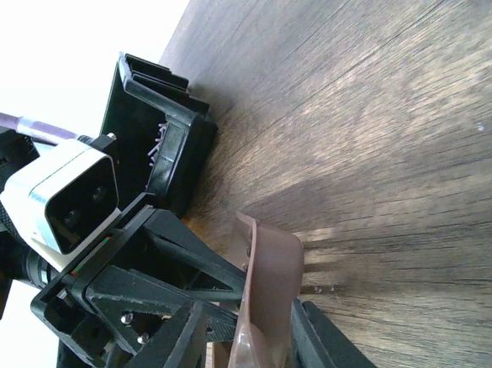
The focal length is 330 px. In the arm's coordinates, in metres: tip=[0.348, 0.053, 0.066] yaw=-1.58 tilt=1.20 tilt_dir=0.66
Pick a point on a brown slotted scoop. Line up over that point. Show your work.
Brown slotted scoop: at (248, 365)
Where the gripper would land: (374, 323)
Gap right in the picture ≈ -0.009 m
Gap up in the picture ≈ -0.013 m
Picture right, in the arm's axes = (cos(yaw), sin(yaw)) = (cos(-1.58), sin(-1.58)) = (-0.009, -1.000)
Picture up, in the arm's axes = (-sin(yaw), cos(yaw)) = (1.000, -0.009)
Move = gap right × picture right + gap up × picture up = -0.009 × (-0.009, -1.000) + (-0.013) × (1.000, -0.009) = (-0.013, 0.009) m
Goal = tip + move = (0.348, 0.053) + (-0.013, 0.009) = (0.335, 0.062) m
Distance to move = √((-0.013)² + 0.009²) = 0.016 m
Lined up before the move (within 0.02 m)? 0.016 < 0.02, so yes
